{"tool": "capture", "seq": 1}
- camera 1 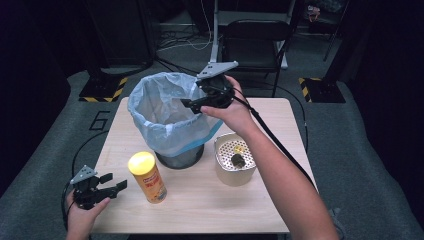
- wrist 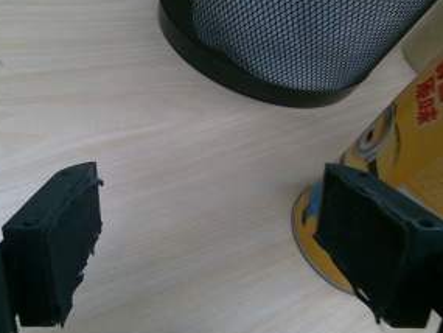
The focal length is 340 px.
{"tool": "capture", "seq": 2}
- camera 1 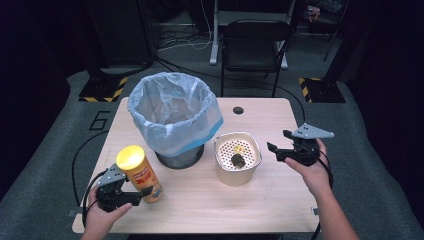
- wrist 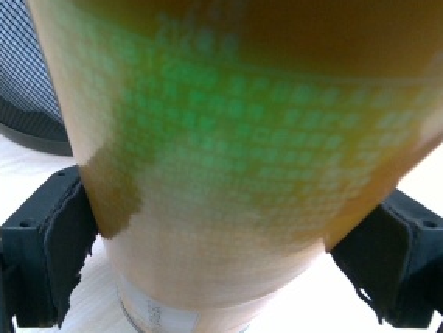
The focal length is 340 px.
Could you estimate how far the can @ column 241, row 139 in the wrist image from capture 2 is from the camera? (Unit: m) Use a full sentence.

The camera is separated from the can @ column 241, row 139 in the wrist image from capture 2 by 0.042 m.

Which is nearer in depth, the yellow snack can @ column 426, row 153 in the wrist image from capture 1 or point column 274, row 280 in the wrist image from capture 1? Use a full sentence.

The nearer to the camera, of the yellow snack can @ column 426, row 153 in the wrist image from capture 1 and point column 274, row 280 in the wrist image from capture 1, is the yellow snack can @ column 426, row 153 in the wrist image from capture 1.

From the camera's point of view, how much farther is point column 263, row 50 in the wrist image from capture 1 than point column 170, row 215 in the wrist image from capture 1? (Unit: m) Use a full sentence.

Relative to point column 170, row 215 in the wrist image from capture 1, point column 263, row 50 in the wrist image from capture 1 is further back by 0.046 m.

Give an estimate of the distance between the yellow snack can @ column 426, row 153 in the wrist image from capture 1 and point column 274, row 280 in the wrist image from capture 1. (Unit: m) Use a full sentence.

The estimated distance from point column 274, row 280 in the wrist image from capture 1 to the yellow snack can @ column 426, row 153 in the wrist image from capture 1 is 0.091 m.

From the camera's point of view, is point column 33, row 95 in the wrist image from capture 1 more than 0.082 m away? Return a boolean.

True

